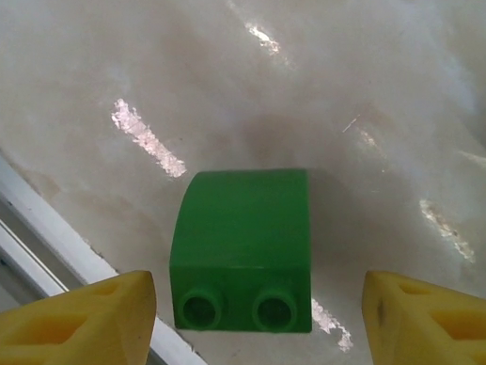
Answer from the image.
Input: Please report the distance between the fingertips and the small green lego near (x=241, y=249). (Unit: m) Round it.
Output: around 0.02 m
